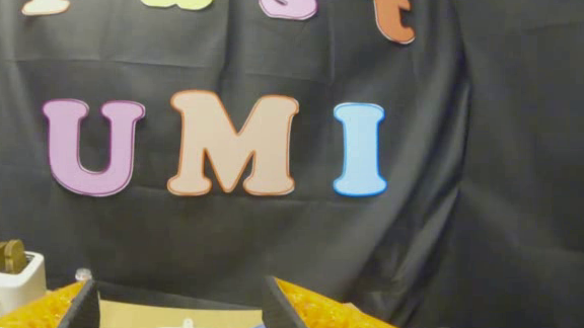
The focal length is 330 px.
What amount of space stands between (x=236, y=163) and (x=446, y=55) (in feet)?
2.999

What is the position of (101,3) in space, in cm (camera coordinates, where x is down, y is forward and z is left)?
(-61.6, 83.3, 57.7)

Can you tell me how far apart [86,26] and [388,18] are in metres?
1.052

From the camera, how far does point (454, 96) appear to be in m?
1.099

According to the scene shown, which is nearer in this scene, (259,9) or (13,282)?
(13,282)

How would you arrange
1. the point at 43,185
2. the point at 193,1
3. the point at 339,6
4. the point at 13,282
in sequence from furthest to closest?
the point at 339,6 → the point at 193,1 → the point at 43,185 → the point at 13,282

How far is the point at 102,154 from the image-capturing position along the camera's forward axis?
0.811 m

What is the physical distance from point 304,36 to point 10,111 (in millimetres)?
976

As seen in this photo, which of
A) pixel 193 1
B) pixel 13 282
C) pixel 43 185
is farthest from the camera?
pixel 193 1

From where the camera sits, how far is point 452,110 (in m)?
1.092

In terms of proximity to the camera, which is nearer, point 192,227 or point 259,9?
point 192,227

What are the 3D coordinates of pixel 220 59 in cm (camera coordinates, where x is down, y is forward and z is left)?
(-35.6, 92.0, 19.7)

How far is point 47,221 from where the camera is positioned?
751mm

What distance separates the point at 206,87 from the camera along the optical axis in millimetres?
901

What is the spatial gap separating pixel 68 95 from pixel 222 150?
1.641ft

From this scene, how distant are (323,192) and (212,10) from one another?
2.376ft

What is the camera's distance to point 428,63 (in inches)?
43.29

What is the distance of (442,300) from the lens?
38.32 inches

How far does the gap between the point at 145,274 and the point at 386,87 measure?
0.992 m

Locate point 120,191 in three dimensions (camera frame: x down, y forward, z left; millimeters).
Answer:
(92, 817, 463)

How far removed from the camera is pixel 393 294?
0.975 m

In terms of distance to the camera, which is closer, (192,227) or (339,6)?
(192,227)

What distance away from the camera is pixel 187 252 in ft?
2.807
